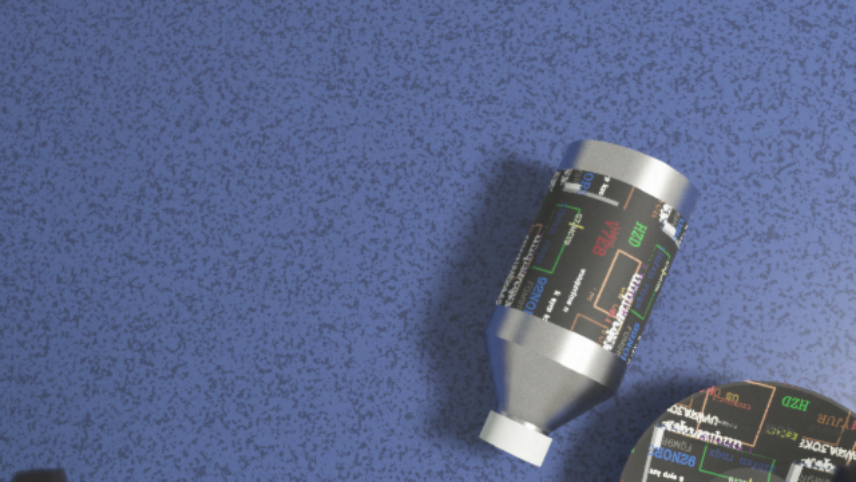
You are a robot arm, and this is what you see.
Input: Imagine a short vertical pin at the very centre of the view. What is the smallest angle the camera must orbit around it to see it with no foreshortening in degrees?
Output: 74
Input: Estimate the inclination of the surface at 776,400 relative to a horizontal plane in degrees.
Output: 41
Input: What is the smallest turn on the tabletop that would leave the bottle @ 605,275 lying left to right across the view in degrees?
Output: 65
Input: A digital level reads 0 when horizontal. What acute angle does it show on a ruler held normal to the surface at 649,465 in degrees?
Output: 49
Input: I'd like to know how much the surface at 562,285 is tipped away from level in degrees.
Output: 11
